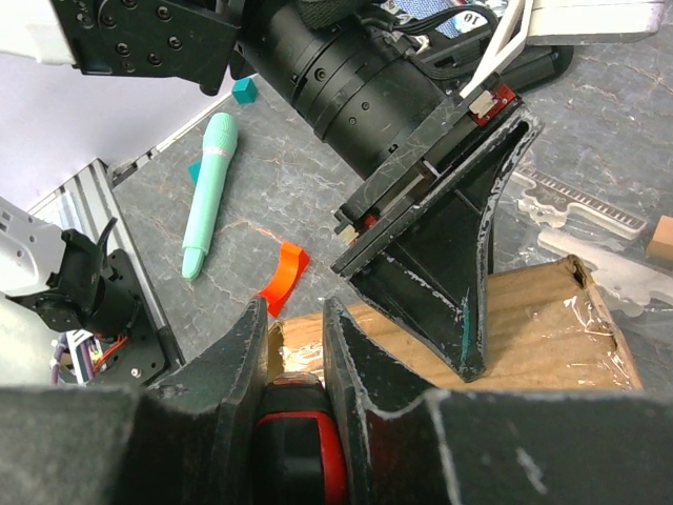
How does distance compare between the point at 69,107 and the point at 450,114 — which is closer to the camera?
the point at 450,114

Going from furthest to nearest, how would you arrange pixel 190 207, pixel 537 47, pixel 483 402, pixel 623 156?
pixel 190 207
pixel 537 47
pixel 623 156
pixel 483 402

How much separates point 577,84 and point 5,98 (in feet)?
2.33

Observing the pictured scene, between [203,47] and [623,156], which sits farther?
[623,156]

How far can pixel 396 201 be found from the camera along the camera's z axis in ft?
0.68

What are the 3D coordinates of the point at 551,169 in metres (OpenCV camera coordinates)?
(0.211, -0.081, 0.464)

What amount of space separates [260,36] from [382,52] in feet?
0.20

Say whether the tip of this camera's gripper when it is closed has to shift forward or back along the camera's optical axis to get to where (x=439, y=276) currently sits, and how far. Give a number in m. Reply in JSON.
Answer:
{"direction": "forward", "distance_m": 0.057}

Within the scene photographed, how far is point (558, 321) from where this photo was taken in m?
0.23

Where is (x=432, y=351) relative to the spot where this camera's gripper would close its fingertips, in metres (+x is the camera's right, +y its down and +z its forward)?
(0.059, 0.031, 0.074)

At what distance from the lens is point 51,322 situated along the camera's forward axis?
42.7 cm

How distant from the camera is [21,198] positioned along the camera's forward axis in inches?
27.08

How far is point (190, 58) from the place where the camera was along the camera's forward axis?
0.20m

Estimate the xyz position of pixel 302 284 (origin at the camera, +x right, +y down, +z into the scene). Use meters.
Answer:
(-0.038, 0.035, 0.488)

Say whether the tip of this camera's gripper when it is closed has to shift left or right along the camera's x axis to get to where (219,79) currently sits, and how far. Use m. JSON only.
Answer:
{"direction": "left", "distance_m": 0.043}

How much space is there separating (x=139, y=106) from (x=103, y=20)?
1.879 ft

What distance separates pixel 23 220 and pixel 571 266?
41.6 cm

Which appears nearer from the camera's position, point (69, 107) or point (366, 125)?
point (366, 125)

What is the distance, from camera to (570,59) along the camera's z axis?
1.647 feet

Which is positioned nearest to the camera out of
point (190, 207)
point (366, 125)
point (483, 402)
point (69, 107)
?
point (483, 402)

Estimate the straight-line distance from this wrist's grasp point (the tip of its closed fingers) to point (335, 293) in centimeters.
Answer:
32.4

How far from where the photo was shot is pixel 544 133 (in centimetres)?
48.6

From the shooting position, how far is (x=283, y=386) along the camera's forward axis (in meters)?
0.10

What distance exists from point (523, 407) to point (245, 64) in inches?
9.96

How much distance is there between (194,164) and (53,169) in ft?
0.91

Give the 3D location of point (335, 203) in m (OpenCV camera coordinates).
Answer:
(-0.002, -0.056, 0.525)

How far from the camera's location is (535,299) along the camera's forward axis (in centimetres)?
23.4
